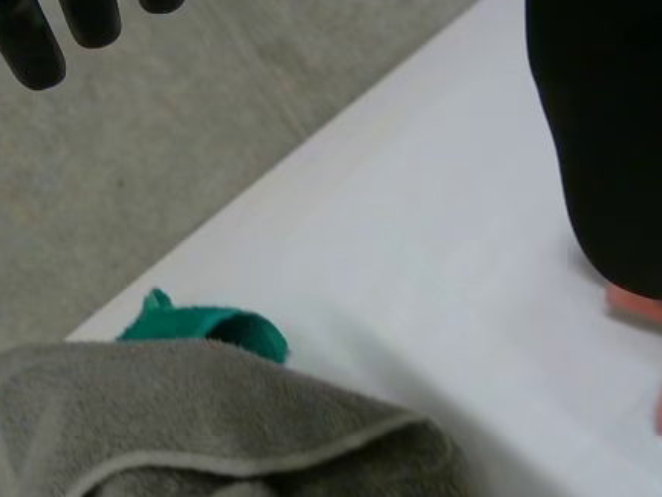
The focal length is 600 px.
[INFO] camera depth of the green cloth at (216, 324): 36.5 cm
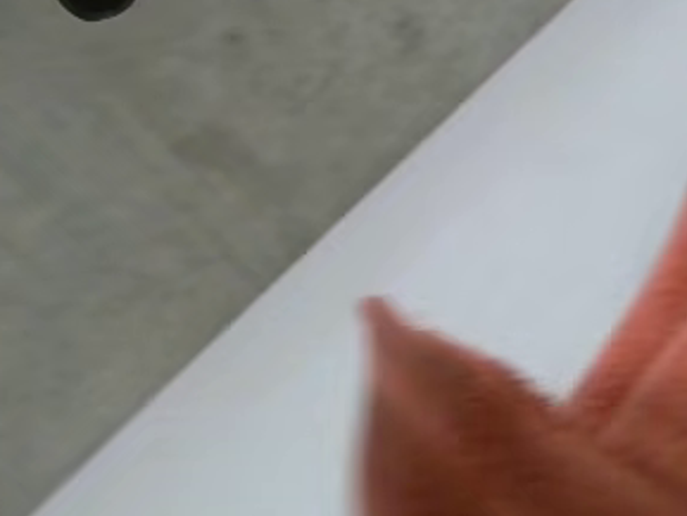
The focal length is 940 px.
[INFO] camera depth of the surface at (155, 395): 67.9 cm
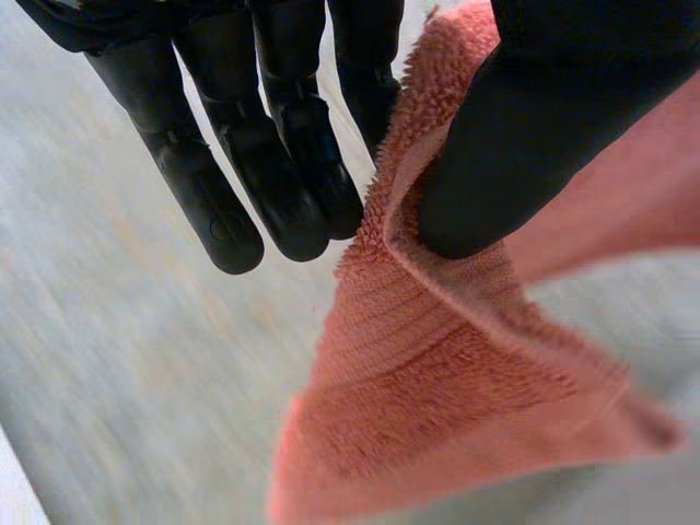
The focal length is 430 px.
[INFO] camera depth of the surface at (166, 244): 54.2 cm
